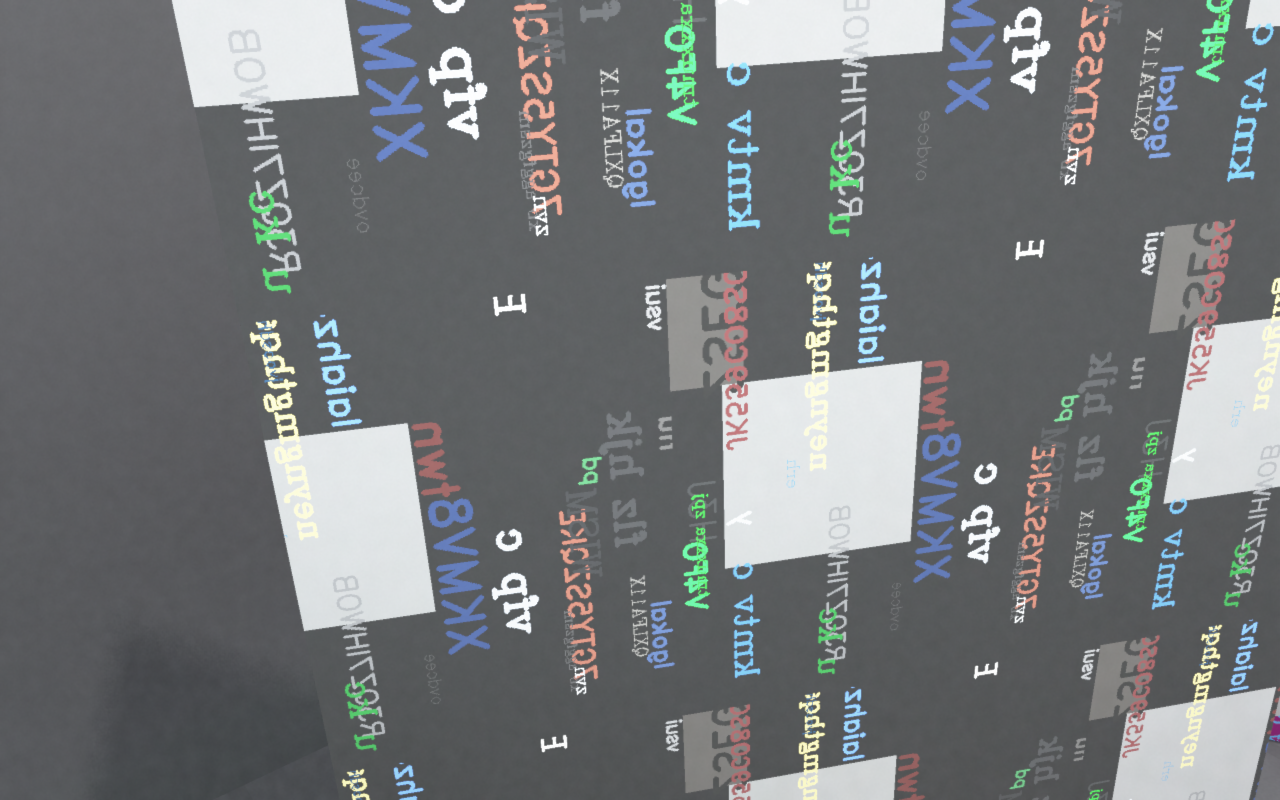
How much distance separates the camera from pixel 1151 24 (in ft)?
0.538

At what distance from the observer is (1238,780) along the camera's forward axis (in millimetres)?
236

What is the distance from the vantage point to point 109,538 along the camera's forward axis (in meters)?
0.347

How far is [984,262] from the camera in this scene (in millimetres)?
175

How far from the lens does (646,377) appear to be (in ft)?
0.562

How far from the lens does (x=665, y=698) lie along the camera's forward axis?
0.648 ft

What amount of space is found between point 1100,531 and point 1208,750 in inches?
2.67

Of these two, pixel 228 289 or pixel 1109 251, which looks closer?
pixel 1109 251

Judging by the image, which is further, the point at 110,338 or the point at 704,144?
the point at 110,338

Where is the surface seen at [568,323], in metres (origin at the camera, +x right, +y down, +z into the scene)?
(-0.011, -0.012, 0.165)

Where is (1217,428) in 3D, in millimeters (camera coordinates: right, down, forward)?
(104, 5, 197)

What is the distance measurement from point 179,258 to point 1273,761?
35.4cm

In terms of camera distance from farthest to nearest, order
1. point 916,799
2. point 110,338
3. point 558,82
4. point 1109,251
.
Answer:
1. point 110,338
2. point 916,799
3. point 1109,251
4. point 558,82

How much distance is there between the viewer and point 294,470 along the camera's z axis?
166 millimetres

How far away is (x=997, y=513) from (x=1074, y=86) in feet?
0.243

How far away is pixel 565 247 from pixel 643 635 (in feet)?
0.234

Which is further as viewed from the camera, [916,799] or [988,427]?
[916,799]

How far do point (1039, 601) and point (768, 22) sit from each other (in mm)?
119

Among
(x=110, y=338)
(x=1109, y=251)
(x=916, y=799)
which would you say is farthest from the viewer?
(x=110, y=338)

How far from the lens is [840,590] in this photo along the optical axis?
0.195 meters

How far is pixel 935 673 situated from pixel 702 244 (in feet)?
0.324

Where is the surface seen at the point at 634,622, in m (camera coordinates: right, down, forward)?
(-0.001, 0.039, 0.189)

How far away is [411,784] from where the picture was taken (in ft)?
0.637
